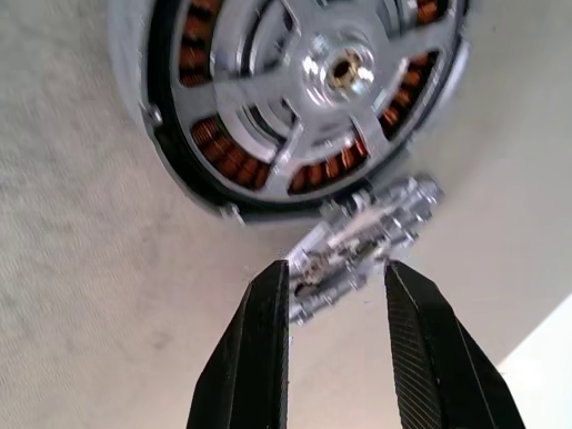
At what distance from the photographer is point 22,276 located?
0.128 metres

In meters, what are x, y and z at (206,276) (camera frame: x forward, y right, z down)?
(0.174, -0.032, 0.024)

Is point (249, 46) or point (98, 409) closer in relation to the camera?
point (249, 46)

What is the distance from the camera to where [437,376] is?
0.222ft

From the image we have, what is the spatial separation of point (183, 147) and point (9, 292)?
7.5 cm

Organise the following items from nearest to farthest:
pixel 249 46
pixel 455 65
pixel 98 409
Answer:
pixel 249 46
pixel 455 65
pixel 98 409

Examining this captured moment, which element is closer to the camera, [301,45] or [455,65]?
[301,45]

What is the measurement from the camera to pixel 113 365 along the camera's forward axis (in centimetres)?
17.5

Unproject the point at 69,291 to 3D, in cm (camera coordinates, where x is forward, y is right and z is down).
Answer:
(14.2, -7.1, 2.5)

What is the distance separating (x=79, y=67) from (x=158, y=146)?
0.028 metres

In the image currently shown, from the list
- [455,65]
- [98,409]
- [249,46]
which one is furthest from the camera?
[98,409]

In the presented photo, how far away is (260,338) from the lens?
0.244 ft

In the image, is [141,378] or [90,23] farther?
[141,378]

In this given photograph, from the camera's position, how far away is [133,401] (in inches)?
7.59

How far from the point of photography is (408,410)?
0.081 metres

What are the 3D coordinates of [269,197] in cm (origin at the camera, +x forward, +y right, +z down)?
(12.7, -0.5, -0.5)

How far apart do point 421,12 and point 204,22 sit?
0.061 m

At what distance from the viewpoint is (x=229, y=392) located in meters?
0.066

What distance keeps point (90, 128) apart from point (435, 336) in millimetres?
95

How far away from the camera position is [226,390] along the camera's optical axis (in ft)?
0.217

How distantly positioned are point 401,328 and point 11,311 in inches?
4.61

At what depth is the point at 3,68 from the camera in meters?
0.092

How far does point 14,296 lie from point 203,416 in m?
0.097
